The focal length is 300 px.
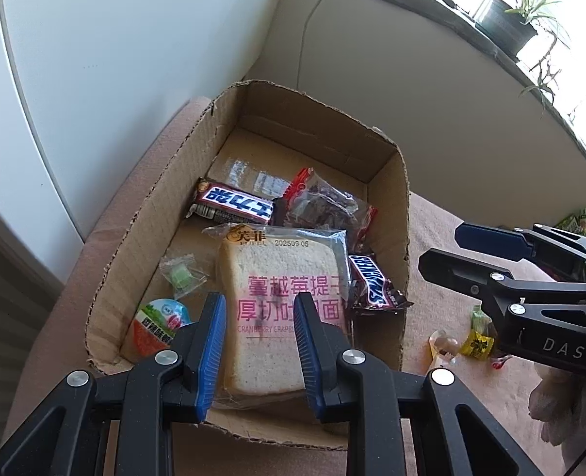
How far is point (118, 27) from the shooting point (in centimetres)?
11.7

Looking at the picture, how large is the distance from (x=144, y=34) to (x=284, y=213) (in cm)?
17.3

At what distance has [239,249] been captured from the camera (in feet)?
0.60

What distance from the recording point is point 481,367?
0.26 meters

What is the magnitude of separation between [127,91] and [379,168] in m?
0.24

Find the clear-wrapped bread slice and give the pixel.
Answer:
[285,295]

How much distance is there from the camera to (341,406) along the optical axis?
0.07 meters

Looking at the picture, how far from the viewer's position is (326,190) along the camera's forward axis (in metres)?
0.24

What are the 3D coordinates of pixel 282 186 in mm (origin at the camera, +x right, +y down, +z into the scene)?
(-9, -46, 264)

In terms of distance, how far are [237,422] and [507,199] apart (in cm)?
99.9

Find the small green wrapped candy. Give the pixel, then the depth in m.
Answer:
[182, 277], 0.181 m

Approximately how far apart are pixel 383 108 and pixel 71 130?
68.3 cm

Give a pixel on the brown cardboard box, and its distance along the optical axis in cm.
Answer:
(393,213), 24.3 cm

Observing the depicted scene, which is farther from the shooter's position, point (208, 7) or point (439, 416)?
point (208, 7)

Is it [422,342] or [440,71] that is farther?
[440,71]

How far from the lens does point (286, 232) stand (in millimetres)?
196

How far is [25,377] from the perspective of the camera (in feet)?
0.41

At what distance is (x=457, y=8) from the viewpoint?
648mm

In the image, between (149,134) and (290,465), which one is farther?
(149,134)

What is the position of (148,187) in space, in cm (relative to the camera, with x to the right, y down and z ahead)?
(-12.0, -4.2, 22.7)
